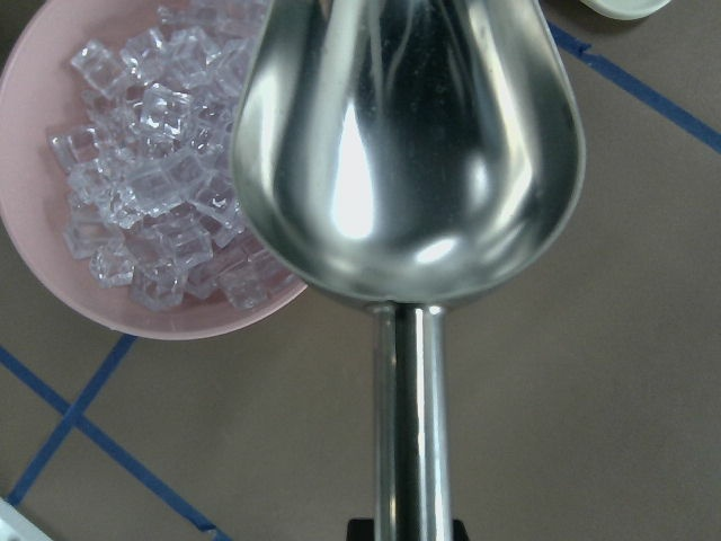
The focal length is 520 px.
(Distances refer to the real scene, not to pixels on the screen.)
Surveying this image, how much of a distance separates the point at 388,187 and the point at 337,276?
26 mm

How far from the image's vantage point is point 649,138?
324 mm

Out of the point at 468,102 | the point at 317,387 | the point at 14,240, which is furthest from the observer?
the point at 317,387

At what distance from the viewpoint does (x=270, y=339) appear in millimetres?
348

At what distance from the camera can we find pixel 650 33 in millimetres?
325

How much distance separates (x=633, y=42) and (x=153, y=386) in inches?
15.16

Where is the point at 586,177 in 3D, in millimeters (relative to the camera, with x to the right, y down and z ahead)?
(141, -57, 327)

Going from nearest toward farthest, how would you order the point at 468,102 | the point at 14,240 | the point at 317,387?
the point at 468,102, the point at 14,240, the point at 317,387

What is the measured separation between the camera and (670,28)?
32.3cm

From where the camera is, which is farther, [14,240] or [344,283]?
[14,240]

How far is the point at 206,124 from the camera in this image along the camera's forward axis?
11.56 inches

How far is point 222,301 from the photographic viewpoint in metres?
0.297

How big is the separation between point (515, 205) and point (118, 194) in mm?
243

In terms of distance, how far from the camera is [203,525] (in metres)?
0.352

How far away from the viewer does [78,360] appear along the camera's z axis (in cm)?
36.3

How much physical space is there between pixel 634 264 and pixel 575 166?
222 millimetres

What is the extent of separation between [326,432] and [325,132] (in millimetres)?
257

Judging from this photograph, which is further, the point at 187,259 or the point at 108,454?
the point at 108,454

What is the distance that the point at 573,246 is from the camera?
1.076 ft

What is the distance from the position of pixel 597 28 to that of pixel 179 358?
0.347 m

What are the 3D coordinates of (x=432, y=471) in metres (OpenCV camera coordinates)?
(0.014, 0.039, 0.101)

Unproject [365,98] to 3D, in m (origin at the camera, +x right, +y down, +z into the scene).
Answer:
(0.001, -0.042, 0.128)

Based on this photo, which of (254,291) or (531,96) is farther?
(254,291)
